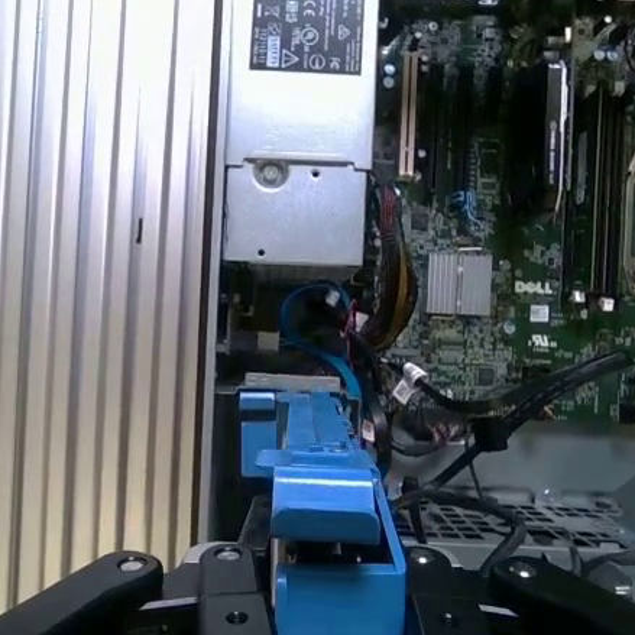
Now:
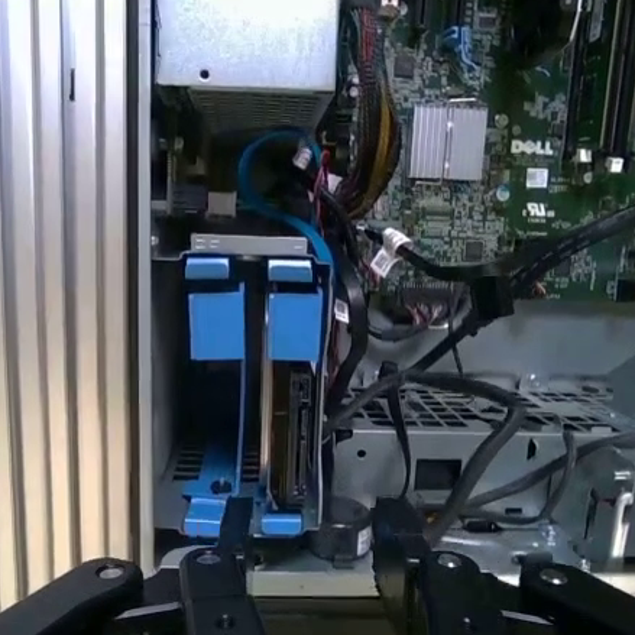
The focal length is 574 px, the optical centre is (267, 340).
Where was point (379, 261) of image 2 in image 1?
[400, 390]
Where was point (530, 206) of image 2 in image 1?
[534, 337]
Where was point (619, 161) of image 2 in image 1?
[610, 301]
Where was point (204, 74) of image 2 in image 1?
[261, 252]
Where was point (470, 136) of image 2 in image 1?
[478, 278]
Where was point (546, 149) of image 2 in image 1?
[545, 289]
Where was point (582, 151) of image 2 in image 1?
[576, 292]
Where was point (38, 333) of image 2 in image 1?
[96, 441]
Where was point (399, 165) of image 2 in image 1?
[418, 302]
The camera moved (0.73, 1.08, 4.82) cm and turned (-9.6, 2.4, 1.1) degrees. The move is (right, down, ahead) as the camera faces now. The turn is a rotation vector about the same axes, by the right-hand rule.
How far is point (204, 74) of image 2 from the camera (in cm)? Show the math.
Same point in image 1: (261, 252)
Lens distortion: small
With the camera's turn undone = (261, 252) rotated by (9.6, -2.4, -1.1) degrees = (233, 150)
Parallax in y = 150 − 74 = 76 px
Pixels from centre = 150 − 340 = -190 px
Depth = (focal length × move down − pixels from centre × move ahead) / parallax = (574 × 1.08 − (-190) × 4.82) / 76 = (619.92 − (-915.8)) / 76 = 1535.72 / 76 = 20.2 cm
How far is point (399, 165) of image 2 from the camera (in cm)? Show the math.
Same point in image 1: (418, 302)
Lens distortion: small
With the camera's turn undone = (418, 302) rotated by (9.6, -2.4, -1.1) degrees = (394, 202)
Parallax in y = 202 − 165 = 37 px
Pixels from centre = 202 − 340 = -138 px
Depth = (focal length × move down − pixels from centre × move ahead) / parallax = (574 × 1.08 − (-138) × 4.82) / 37 = (619.92 − (-665.16)) / 37 = 1285.08 / 37 = 34.7 cm
